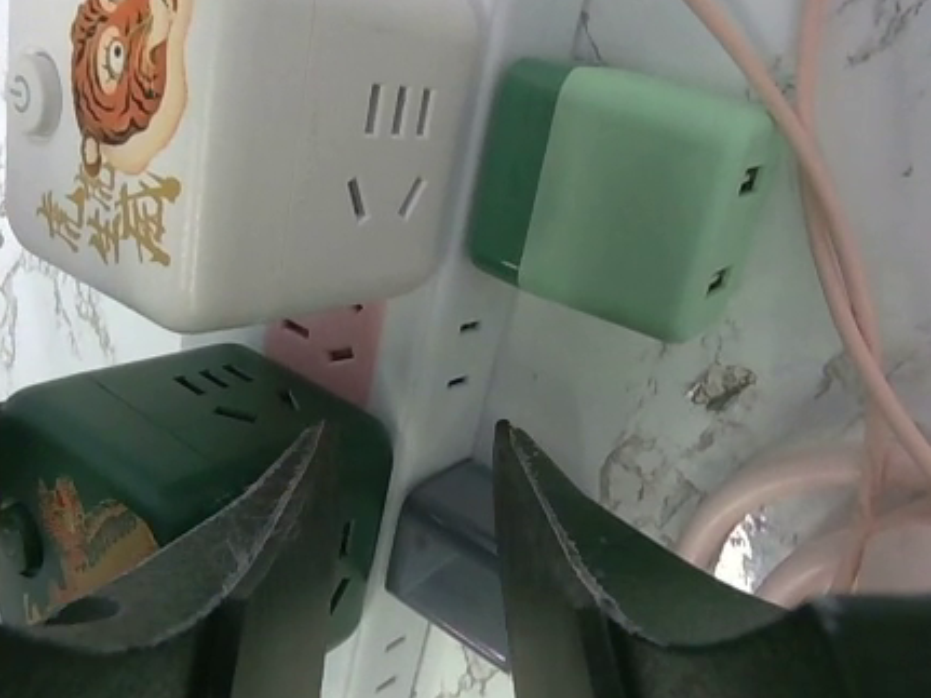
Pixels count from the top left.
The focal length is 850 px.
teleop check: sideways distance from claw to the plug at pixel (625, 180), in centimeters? From here, 3.5 centimeters right.
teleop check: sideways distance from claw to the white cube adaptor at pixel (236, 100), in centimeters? From here, 2.3 centimeters left.
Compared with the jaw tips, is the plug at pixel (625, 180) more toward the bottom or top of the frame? The plug at pixel (625, 180) is closer to the top edge than the jaw tips.
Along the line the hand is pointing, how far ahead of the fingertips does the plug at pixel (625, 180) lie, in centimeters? That'd be 2.8 centimeters.
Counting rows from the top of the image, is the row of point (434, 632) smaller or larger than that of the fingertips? The row number is larger for point (434, 632).
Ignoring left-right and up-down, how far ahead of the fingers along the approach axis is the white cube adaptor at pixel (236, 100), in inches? Something like 0.6 inches.
